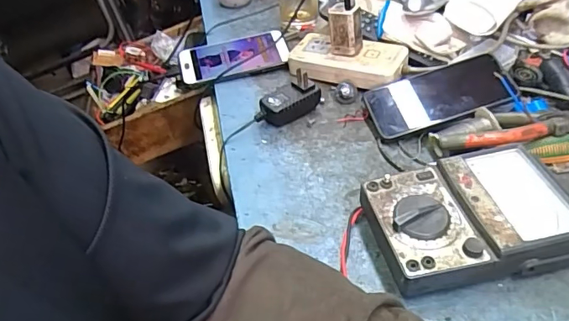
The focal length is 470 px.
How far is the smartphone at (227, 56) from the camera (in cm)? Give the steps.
Edges: (180, 70), (288, 46)
Actual size parallel to the image plane ≈ 15.8 cm
Size in pixels = √((288 - 180)² + (70 - 46)²) = 111 px
Depth = focal length · actual size / size in pixels = 470 · 15.8 / 111 = 66.9 cm
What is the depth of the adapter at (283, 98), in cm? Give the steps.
Edges: (253, 119), (308, 77)
Actual size parallel to the image plane ≈ 8.5 cm
Size in pixels = √((308 - 253)² + (119 - 77)²) = 69 px
Depth = focal length · actual size / size in pixels = 470 · 8.5 / 69 = 57.9 cm
